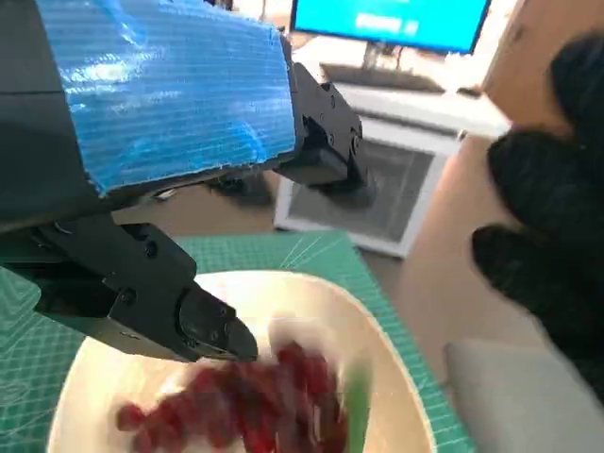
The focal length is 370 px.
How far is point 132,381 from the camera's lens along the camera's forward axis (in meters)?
0.274

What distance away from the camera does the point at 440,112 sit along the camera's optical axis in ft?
3.552

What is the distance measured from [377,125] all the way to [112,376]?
1.060 meters

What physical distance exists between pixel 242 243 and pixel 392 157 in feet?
3.629

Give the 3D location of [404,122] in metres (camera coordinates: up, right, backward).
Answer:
(0.335, 0.326, -1.160)

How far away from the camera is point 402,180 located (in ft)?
4.913

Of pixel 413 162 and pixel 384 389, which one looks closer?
pixel 384 389

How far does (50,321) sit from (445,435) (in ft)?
1.140

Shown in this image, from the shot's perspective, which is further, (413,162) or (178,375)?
(413,162)

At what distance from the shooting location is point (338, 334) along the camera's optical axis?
337mm

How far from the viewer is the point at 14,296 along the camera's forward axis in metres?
0.340

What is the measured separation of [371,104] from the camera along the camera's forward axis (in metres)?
1.117

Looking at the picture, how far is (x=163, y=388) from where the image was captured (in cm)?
28.5

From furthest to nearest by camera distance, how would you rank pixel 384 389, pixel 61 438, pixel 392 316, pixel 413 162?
pixel 413 162 → pixel 392 316 → pixel 384 389 → pixel 61 438

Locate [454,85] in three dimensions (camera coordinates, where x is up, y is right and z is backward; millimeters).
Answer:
(518, 554, -1326)

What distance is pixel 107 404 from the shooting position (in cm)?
25.1

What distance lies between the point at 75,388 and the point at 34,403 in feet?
0.227
